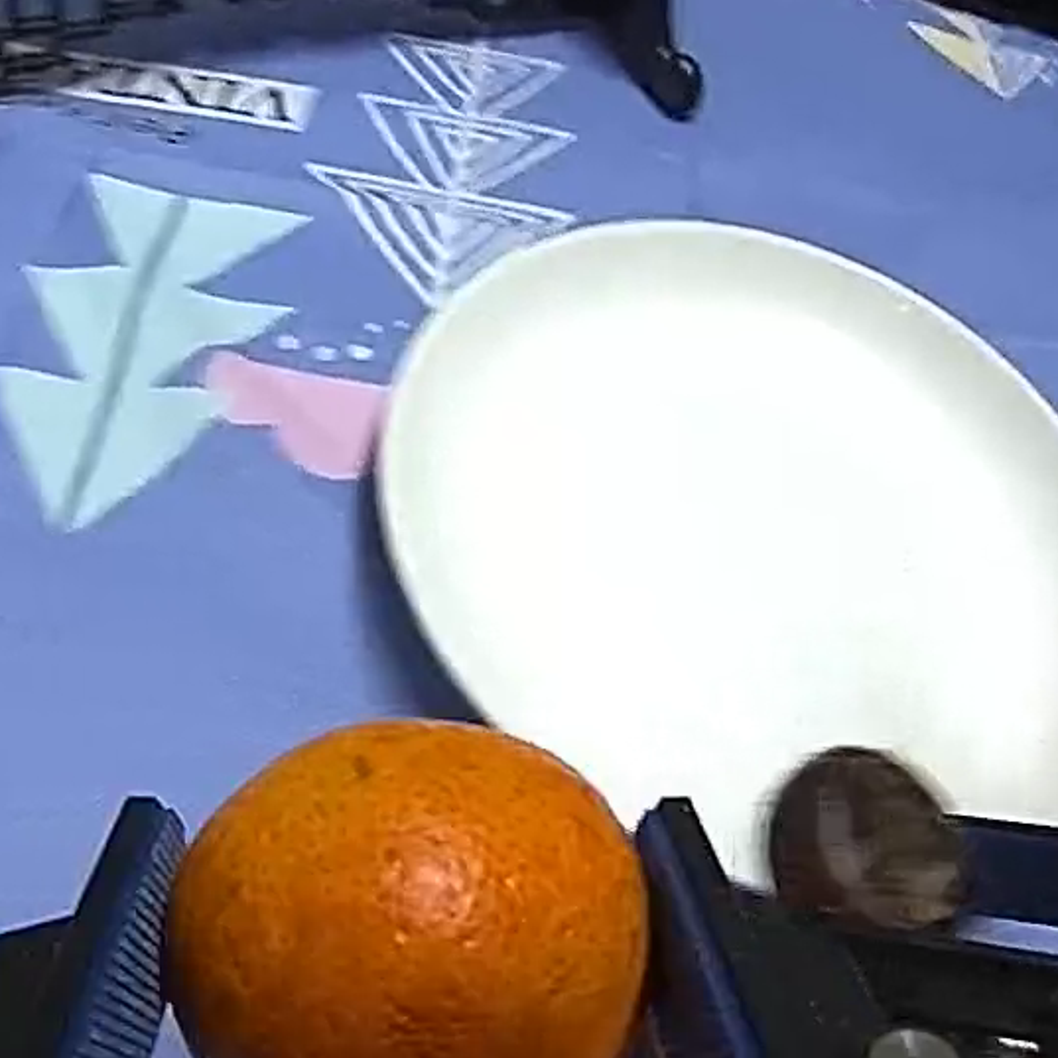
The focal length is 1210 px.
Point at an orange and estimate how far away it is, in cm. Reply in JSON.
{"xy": [414, 921], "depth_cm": 9.3}
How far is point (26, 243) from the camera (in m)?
0.43
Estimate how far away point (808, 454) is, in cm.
40.2
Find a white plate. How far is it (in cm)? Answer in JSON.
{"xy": [710, 503], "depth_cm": 38.4}
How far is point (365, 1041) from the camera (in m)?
0.09
